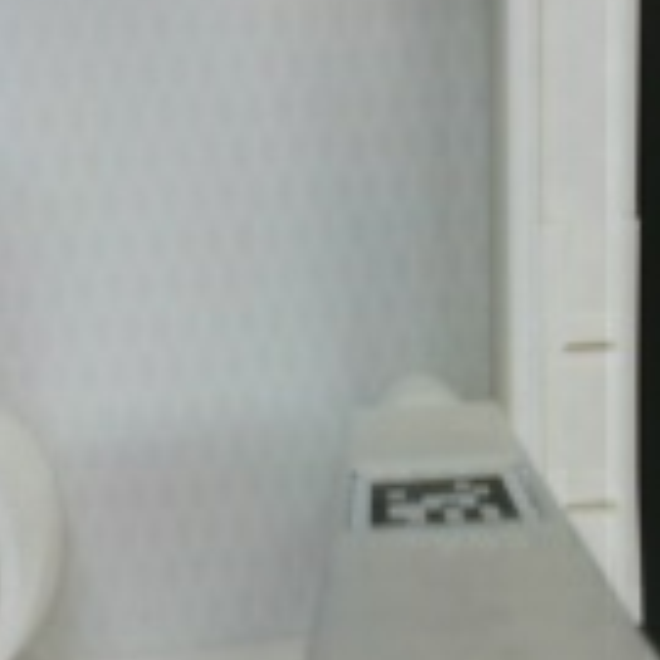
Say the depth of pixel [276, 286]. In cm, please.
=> 19.1 centimeters
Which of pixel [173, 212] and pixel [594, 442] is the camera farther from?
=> pixel [173, 212]
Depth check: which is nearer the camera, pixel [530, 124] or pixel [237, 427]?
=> pixel [530, 124]
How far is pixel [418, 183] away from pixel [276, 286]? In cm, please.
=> 3.7 centimeters
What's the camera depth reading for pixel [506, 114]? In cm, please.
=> 16.4 centimeters
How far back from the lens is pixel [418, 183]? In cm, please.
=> 18.8 centimeters
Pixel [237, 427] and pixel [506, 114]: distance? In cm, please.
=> 7.8 centimeters
